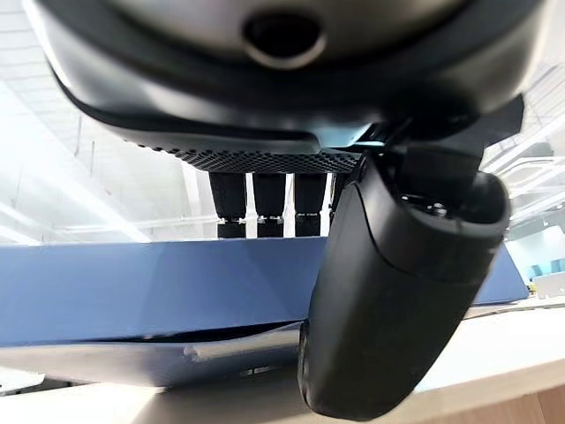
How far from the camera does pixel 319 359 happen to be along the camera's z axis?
73mm

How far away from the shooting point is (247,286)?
0.331ft

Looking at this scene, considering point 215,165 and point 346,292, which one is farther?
point 215,165

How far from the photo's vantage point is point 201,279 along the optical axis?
100mm

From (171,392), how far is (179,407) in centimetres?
2.8

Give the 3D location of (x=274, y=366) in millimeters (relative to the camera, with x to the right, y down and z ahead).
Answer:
(-14, 92, 171)

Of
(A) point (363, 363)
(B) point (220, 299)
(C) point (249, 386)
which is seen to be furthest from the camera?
(C) point (249, 386)

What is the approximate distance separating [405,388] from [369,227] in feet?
0.156

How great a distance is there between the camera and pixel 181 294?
0.316 ft

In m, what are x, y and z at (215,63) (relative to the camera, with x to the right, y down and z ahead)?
(-0.015, -0.029, 0.049)

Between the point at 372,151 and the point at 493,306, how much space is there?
104 millimetres

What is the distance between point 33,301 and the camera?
0.092 m

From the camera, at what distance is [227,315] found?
93mm

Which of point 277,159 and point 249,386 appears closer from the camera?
point 277,159

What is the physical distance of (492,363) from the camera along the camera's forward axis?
10.2cm

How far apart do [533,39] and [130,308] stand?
0.410 ft

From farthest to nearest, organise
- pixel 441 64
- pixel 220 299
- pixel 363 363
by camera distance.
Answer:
pixel 220 299 > pixel 363 363 > pixel 441 64

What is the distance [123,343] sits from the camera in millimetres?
88

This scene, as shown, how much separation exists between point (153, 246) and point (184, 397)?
12.4 cm

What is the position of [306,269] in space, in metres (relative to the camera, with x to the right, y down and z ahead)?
(0.004, 0.019, 0.106)

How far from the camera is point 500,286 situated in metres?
0.117

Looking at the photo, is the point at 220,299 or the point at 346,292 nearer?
the point at 346,292

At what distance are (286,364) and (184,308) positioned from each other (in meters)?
0.105
